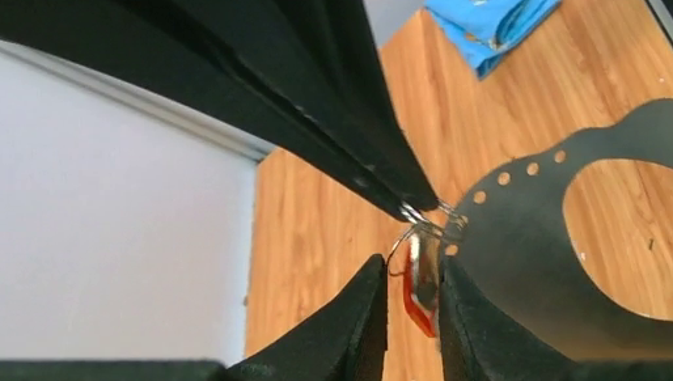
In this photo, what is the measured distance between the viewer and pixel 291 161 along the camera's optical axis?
98.2 cm

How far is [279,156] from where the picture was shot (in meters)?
1.03

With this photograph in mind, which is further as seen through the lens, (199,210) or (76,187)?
(199,210)

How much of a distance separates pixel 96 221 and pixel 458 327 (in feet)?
2.85

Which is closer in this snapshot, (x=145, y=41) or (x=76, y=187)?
(x=145, y=41)

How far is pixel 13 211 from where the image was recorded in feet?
2.68

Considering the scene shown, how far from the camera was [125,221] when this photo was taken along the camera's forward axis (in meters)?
0.91

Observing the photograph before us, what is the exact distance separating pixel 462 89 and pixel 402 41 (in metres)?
0.20

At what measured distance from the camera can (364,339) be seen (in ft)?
0.31

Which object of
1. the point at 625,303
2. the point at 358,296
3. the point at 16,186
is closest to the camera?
the point at 358,296

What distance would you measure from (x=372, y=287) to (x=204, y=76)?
6.2 centimetres

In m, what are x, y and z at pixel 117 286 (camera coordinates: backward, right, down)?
(-0.847, -0.307, 0.136)

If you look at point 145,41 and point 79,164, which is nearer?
point 145,41

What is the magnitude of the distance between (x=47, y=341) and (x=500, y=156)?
604 millimetres

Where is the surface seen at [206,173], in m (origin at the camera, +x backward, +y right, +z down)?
(-1.053, -0.228, -0.030)

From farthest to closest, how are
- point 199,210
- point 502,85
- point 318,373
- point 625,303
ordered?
point 199,210
point 502,85
point 625,303
point 318,373

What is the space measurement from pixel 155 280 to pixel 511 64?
0.60m

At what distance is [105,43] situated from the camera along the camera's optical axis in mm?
129

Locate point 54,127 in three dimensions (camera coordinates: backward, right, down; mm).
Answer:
(-918, -423, -95)

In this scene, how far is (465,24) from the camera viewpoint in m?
0.67

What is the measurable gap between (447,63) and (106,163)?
1.842ft

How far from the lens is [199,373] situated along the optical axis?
3.6 cm

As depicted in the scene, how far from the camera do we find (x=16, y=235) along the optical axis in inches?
31.63
